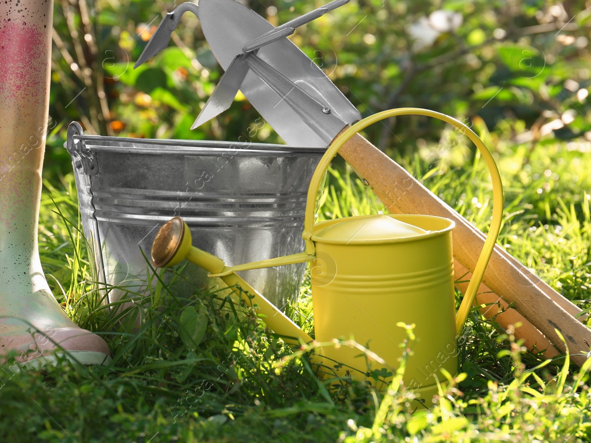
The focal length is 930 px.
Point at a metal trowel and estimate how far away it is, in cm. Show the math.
Location: (325, 121)
Opposite edges: (182, 4), (589, 351)
Size in the image = sqrt((589 - 182)^2 + (351 - 4)^2) = 535 px
True size: about 50.2 cm
Distance = focal length * true size / size in the image = 930 * 50.2 / 535 = 87.3 cm
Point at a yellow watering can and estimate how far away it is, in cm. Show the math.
Location: (367, 280)
Opposite edges: (152, 260), (477, 290)
Size in the image = sqrt((477 - 152)^2 + (290 - 260)^2) = 326 px
True size: about 26.6 cm
Distance = focal length * true size / size in the image = 930 * 26.6 / 326 = 75.9 cm
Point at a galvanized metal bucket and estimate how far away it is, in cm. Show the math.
Location: (195, 191)
Opposite edges: (80, 197), (303, 216)
Size in the image = sqrt((303 - 80)^2 + (216 - 197)^2) = 224 px
True size: about 20.3 cm
Distance = focal length * true size / size in the image = 930 * 20.3 / 224 = 84.3 cm
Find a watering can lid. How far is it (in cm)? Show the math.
Location: (368, 230)
Opposite edges: (315, 231), (430, 230)
Size in the image = sqrt((430 - 315)^2 + (231 - 230)^2) = 115 px
True size: about 9.6 cm
Distance = focal length * true size / size in the image = 930 * 9.6 / 115 = 77.6 cm
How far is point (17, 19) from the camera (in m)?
0.805
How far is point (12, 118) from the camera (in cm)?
80.8
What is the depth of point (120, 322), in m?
0.841
